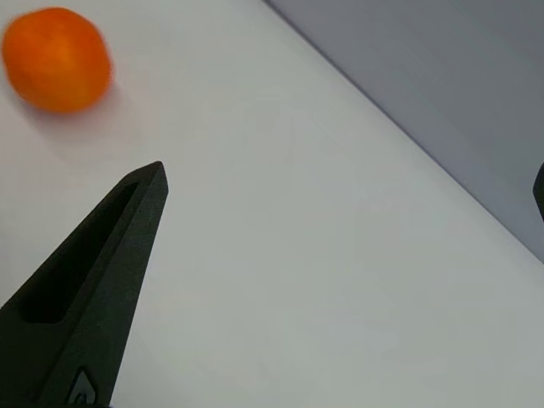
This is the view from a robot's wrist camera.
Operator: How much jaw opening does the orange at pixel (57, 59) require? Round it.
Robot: Approx. 0.08 meters
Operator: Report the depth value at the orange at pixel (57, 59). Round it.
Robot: Approx. 0.35 meters
